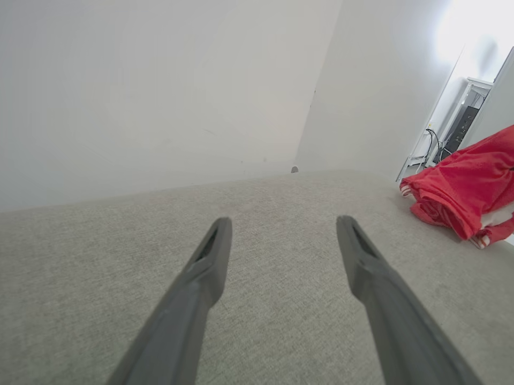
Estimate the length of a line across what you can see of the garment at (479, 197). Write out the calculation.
Actual size ≈ 13.9 cm
Edge pixels: (456, 151), (501, 239)
Size in the image = √((501 − 456)² + (239 − 151)²) = 99 px
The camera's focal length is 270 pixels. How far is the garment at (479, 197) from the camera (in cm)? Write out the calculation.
Depth = focal length × actual size ÷ size in the image = 270 × 13.9 ÷ 99 = 37.9 cm
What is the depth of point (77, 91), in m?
0.32
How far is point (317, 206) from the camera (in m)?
0.32
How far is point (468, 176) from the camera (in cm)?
37.8
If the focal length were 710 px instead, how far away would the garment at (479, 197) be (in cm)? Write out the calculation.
Depth = focal length × actual size ÷ size in the image = 710 × 13.9 ÷ 99 = 99.7 cm
